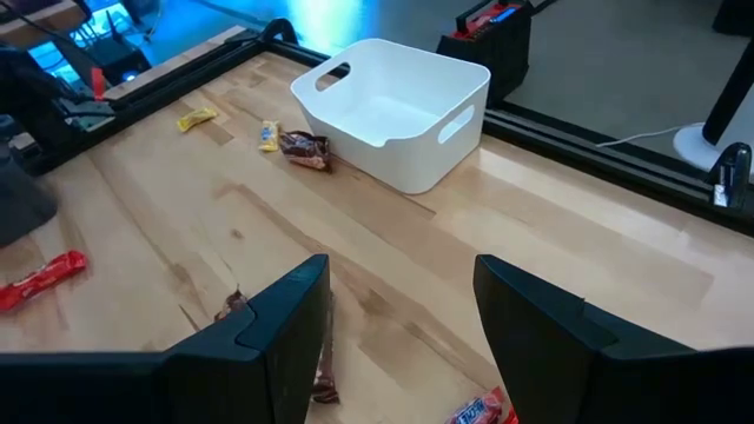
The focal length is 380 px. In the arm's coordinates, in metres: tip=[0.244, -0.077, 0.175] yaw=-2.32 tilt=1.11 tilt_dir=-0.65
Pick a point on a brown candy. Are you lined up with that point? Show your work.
Brown candy: pixel (304, 147)
Spot straight below the gripper: below the image
Gap right in the image ≈ -0.126 m
Gap up in the image ≈ 0.290 m
Image right, in the arm's axes = (cos(yaw), sin(yaw)) = (cos(-2.32), sin(-2.32)) = (-0.681, -0.732)
Image up, in the arm's axes = (-sin(yaw), cos(yaw)) = (0.732, -0.681)
Move = gap right · image right + gap up · image up = -0.126 · (-0.681, -0.732) + 0.290 · (0.732, -0.681) = (0.298, -0.105) m
New position = tip + move = (0.244, -0.077) + (0.298, -0.105) = (0.542, -0.182) m
Distance to move = √(0.298² + (-0.105)²) = 0.316 m
Lined up (within 0.02 m)? 0.316 ≥ 0.02, so no
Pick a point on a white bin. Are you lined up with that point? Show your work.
White bin: pixel (398, 116)
Spot straight below the gripper: below the image
Gap right in the image ≈ -0.019 m
Gap up in the image ≈ 0.361 m
Image right, in the arm's axes = (cos(yaw), sin(yaw)) = (cos(-2.32), sin(-2.32)) = (-0.681, -0.732)
Image up, in the arm's axes = (-sin(yaw), cos(yaw)) = (0.732, -0.681)
Move = gap right · image right + gap up · image up = -0.019 · (-0.681, -0.732) + 0.361 · (0.732, -0.681) = (0.277, -0.232) m
New position = tip + move = (0.244, -0.077) + (0.277, -0.232) = (0.521, -0.309) m
Distance to move = √(0.277² + (-0.232)²) = 0.361 m
Lined up (within 0.02 m)? 0.361 ≥ 0.02, so no
